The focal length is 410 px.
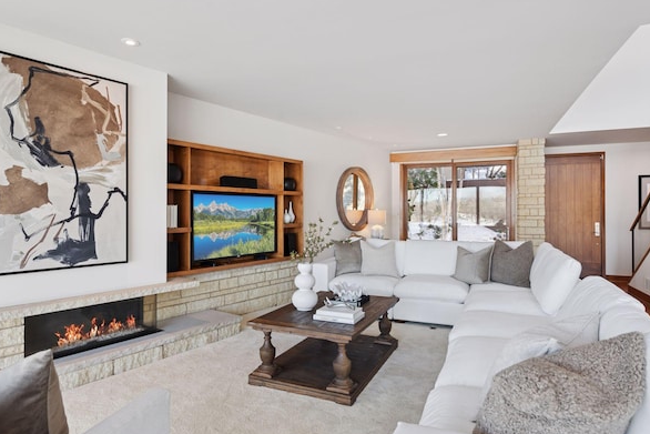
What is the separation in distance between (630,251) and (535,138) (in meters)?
2.56

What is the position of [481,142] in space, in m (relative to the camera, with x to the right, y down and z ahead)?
(2.72, -1.29, 7.19)

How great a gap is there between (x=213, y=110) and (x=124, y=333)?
8.31 ft

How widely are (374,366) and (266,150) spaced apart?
10.6 ft

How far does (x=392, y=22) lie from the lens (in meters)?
2.62

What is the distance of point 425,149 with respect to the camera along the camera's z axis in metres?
7.95

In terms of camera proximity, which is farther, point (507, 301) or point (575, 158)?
point (575, 158)

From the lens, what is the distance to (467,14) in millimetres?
2527

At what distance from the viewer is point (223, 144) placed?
4.71 meters

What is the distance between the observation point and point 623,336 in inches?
47.3

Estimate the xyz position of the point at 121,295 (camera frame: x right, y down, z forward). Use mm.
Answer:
(-1584, 612, 3151)

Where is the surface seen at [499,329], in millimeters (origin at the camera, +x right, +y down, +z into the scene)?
(1130, 726, 2676)

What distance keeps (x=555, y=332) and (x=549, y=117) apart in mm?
4417

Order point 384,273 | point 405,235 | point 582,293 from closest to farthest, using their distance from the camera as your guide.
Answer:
point 582,293, point 384,273, point 405,235

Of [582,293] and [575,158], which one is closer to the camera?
[582,293]

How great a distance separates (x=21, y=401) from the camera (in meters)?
0.97

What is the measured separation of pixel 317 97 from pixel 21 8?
2569 millimetres

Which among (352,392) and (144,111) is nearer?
(352,392)

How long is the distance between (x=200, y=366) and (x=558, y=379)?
2714 mm

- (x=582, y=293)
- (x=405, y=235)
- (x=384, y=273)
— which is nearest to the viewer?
(x=582, y=293)

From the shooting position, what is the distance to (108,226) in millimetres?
3164

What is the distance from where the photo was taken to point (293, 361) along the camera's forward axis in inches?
122

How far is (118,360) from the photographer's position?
3.01m
